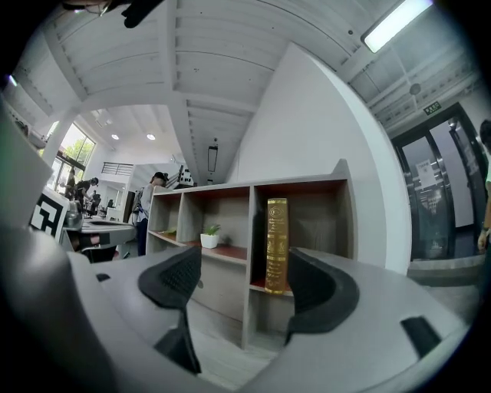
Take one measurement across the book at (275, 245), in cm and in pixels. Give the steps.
Actual size ≈ 4.6 cm
Endpoints: (267, 245), (288, 246)
Apparent size = √((288 − 267)² + (246 − 245)²) = 21 px
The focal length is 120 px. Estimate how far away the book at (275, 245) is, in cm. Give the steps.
Distance from the camera = focal length × actual size ÷ apparent size = 120 × 4.6 ÷ 21 = 26.3 cm
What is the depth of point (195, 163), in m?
3.30
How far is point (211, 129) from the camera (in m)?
2.08
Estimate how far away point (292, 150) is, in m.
0.64
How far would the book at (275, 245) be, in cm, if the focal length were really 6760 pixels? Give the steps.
Distance from the camera = focal length × actual size ÷ apparent size = 6760 × 4.6 ÷ 21 = 1480.8 cm
